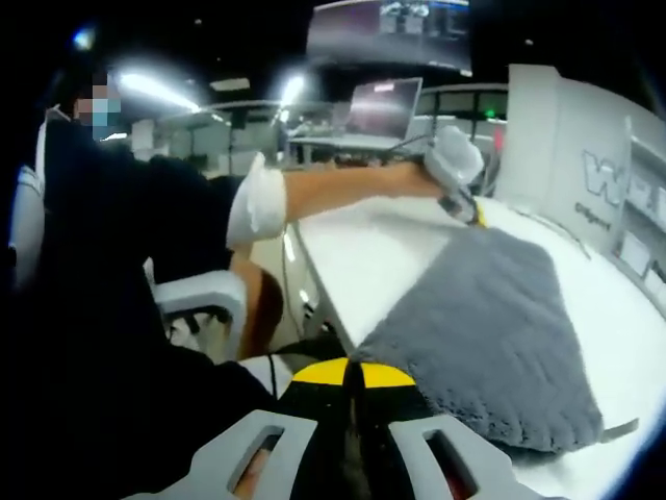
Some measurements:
How far is the white chair at [198, 302] from where the picture was taken? Roughly is fine. Tell me briefly. -> 27 centimetres, roughly.
Say how far the surface at [331, 238] is from the white chair at [198, 302]. Roughly is fine. Tell me briefly. -> About 22 centimetres apart.
What's the camera's distance to the surface at [426, 98]? Roughly is fine. Tell me briefly. -> Approximately 345 centimetres.
